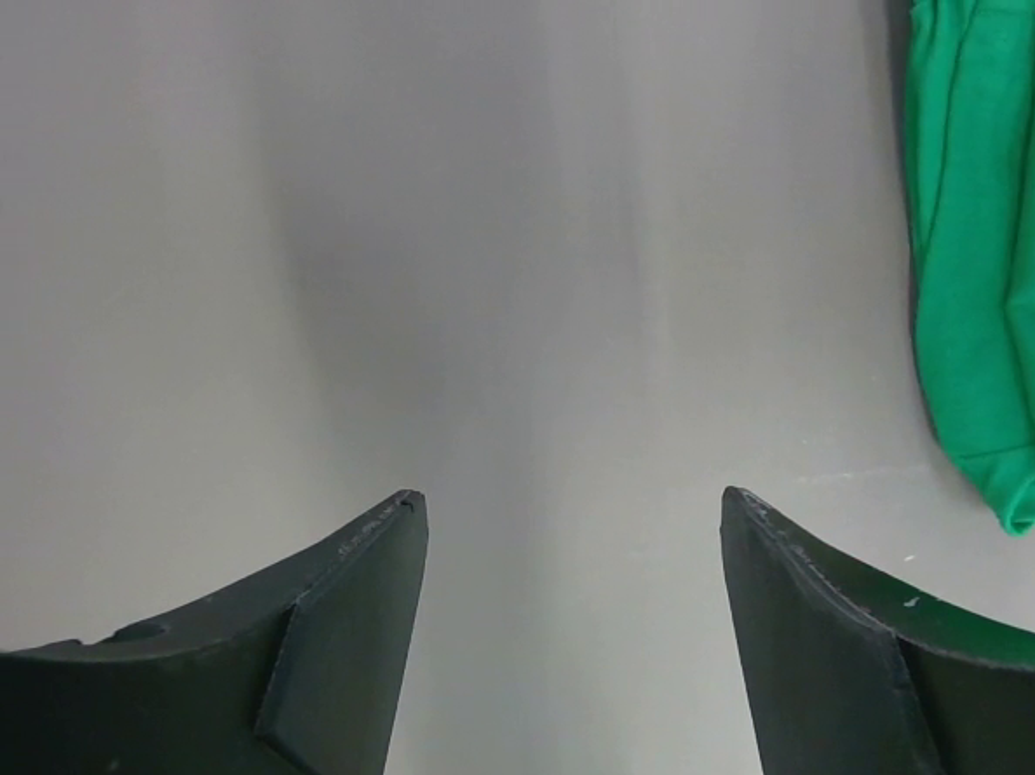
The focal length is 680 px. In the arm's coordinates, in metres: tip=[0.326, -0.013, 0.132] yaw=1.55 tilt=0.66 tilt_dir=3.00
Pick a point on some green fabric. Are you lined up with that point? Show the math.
Green fabric: at (1013, 77)
Spot straight below the gripper: (547, 404)
Gap right in the picture ≈ 0.160 m
Gap up in the picture ≈ 0.114 m
Picture right, in the arm's axes = (cos(yaw), sin(yaw)) = (cos(1.55), sin(1.55)) = (0.021, 1.000)
Picture up, in the arm's axes = (-sin(yaw), cos(yaw)) = (-1.000, 0.021)
Move = gap right * picture right + gap up * picture up = 0.160 * (0.021, 1.000) + 0.114 * (-1.000, 0.021) = (-0.111, 0.162) m
Goal = tip + move = (0.326, -0.013) + (-0.111, 0.162) = (0.215, 0.149) m
Length of the move = sqrt((-0.111)^2 + 0.162^2) = 0.196 m
Lined up (within 0.02 m)? 0.196 >= 0.02, so no
